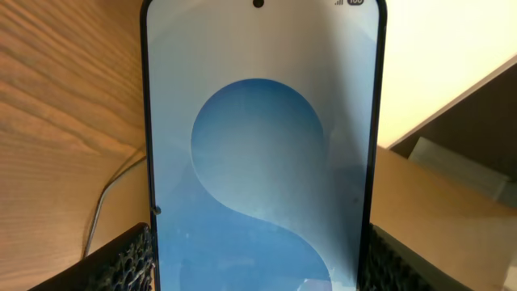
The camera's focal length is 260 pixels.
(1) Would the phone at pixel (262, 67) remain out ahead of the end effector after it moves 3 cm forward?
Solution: nope
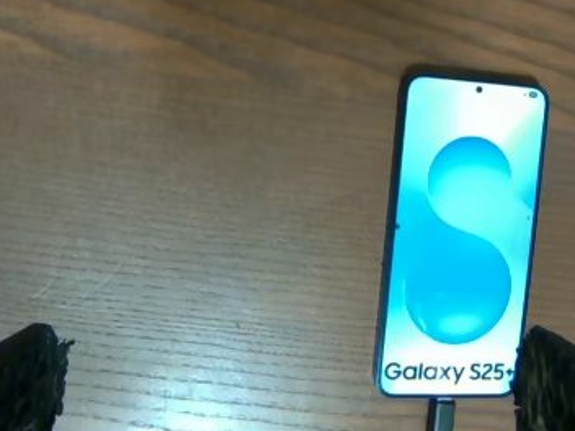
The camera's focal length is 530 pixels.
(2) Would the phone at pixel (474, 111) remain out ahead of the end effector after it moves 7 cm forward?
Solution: yep
